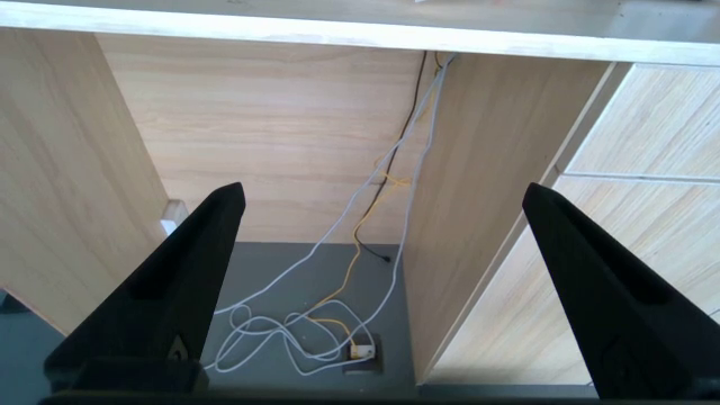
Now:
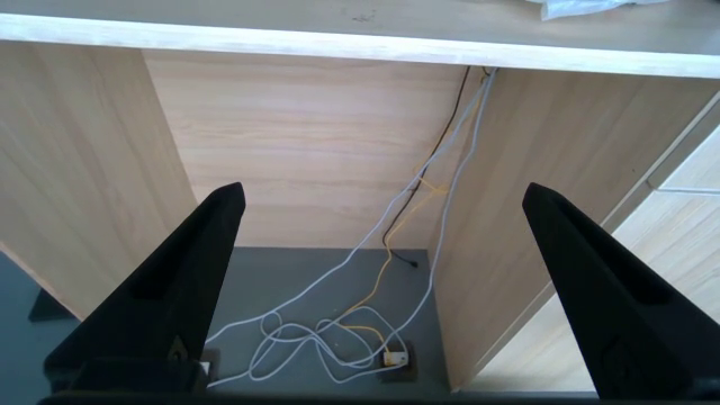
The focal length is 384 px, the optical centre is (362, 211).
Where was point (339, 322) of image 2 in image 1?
[307, 315]
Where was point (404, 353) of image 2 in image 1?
[371, 346]
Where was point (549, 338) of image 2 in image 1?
[497, 328]
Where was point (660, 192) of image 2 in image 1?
[567, 177]
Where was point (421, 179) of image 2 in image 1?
[387, 173]
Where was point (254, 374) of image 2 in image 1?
[220, 365]
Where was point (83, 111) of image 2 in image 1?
[27, 100]
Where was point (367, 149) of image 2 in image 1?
[331, 142]
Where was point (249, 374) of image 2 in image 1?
[215, 365]
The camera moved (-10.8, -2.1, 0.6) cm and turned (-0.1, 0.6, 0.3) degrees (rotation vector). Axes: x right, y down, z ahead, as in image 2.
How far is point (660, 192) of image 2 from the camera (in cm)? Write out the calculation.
Match in image 1: (567, 177)
Lens distortion: small
Without the rotation = (567, 177) rotated by (0.1, -0.6, -0.3) degrees = (562, 175)
Parallax in x = 562 - 660 = -98 px
Pixels from centre = 562 - 362 = 200 px
Depth = (focal length · move right - pixels from centre · move ahead) / parallax = (384 · (-10.8) - 200 · 0.6) / (-98) = (-4147.2 - 120) / (-98) = -4267.2 / (-98) = 43.5 cm
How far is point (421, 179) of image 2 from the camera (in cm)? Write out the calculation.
Match in image 1: (387, 173)
Lens distortion: small
Without the rotation = (387, 173) rotated by (0.1, -0.6, -0.3) degrees = (383, 172)
Parallax in x = 383 - 421 = -38 px
Pixels from centre = 383 - 362 = 21 px
Depth = (focal length · move right - pixels from centre · move ahead) / parallax = (384 · (-10.8) - 21 · 0.6) / (-38) = (-4147.2 - 12.6) / (-38) = -4159.8 / (-38) = 109.5 cm
